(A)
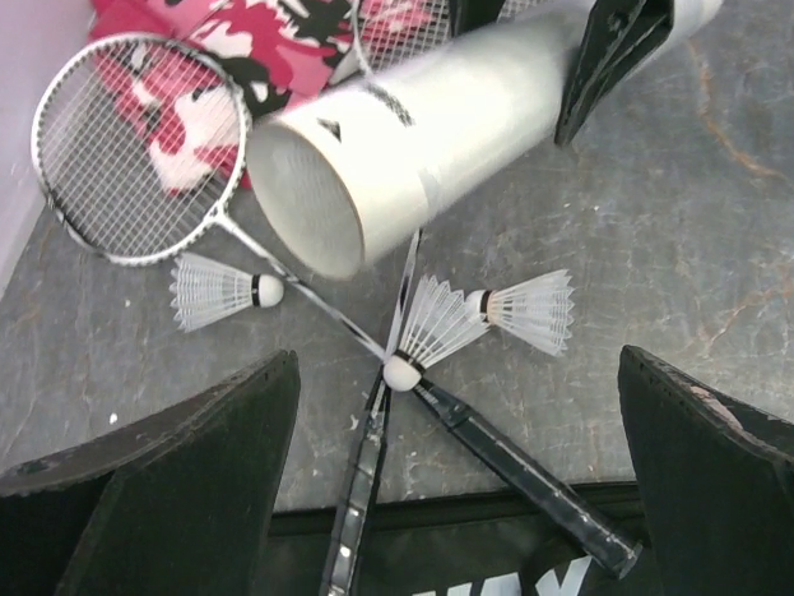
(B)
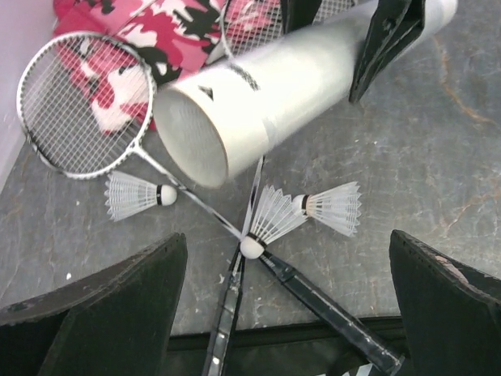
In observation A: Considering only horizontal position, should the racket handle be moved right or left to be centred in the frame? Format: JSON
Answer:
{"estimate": "left"}
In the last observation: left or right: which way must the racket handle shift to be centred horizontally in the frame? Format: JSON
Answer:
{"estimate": "left"}
